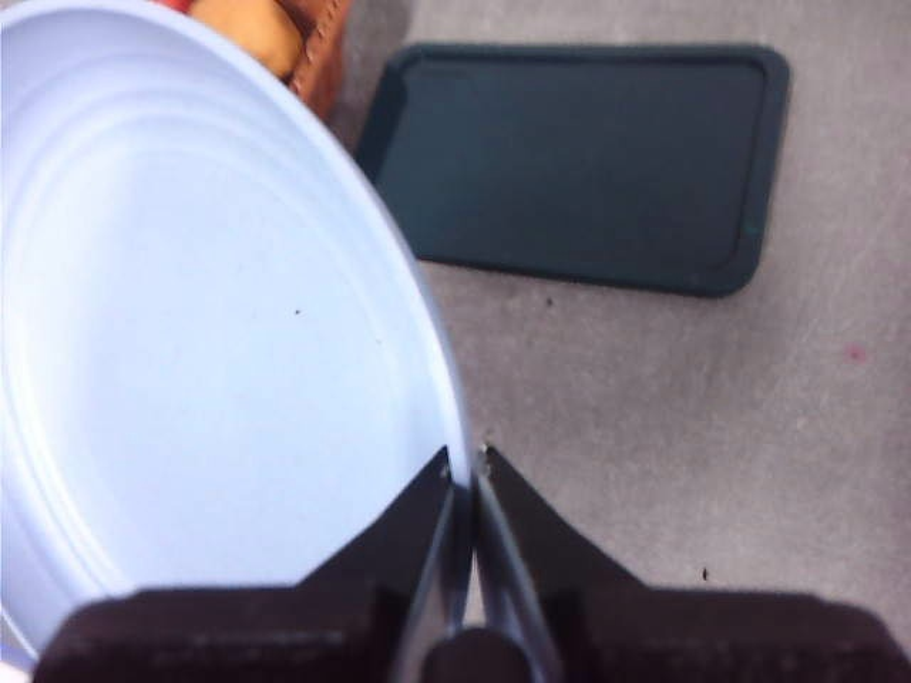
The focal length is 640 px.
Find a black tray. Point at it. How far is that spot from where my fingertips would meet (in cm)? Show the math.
Where the fingertips would meet: pixel (471, 493), depth ≈ 12.3 cm
Black tray: pixel (590, 164), depth ≈ 40.3 cm
Forward = object depth − fingertip depth = 40.3 − 12.3 = 28.0 cm
Right of the fingertips ≈ 7.6 cm
Down from the fingertips ≈ -14.0 cm
Total distance = √(forward² + right² + down²) = √(28.0² + 7.6² + (-14.0)²) = 32.2 cm
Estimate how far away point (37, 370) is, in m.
0.196
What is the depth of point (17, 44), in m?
0.149
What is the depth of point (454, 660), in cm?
6.7
